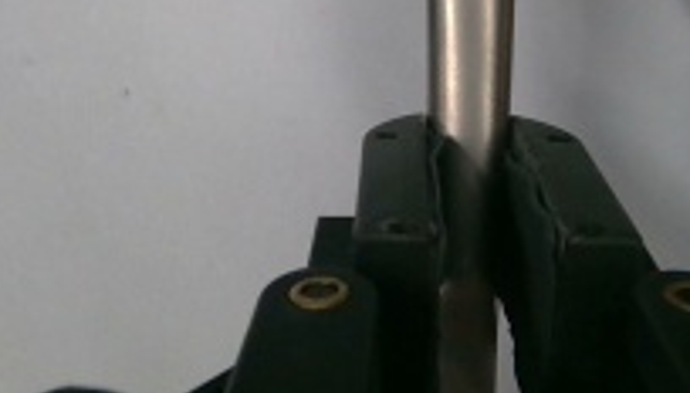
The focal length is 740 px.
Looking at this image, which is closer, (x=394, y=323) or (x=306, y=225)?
(x=394, y=323)

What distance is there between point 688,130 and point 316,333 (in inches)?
3.85

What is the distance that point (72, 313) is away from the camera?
148mm

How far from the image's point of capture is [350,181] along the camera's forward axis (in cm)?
14.0

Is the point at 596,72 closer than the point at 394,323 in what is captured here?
No

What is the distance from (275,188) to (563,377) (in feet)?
0.264

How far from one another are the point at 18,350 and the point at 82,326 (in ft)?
0.045

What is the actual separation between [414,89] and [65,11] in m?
0.072

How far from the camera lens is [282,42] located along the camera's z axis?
0.143m

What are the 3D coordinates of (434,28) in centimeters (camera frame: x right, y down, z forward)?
(1.0, -1.9, 8.3)

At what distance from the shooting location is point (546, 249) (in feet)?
0.239

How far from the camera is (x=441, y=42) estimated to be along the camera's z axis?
8.2 centimetres

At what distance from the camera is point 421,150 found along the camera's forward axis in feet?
0.285

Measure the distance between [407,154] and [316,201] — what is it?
5.7 centimetres

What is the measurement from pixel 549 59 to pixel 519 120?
49mm

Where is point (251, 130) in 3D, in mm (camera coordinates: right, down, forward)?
(-18, -13, 143)

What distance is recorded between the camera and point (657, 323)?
63 mm

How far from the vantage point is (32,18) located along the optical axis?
0.150 m

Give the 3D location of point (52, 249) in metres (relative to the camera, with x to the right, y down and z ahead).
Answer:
(-0.057, 0.010, 0.149)

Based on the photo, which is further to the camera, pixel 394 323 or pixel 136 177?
pixel 136 177

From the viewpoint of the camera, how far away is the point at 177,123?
0.146m
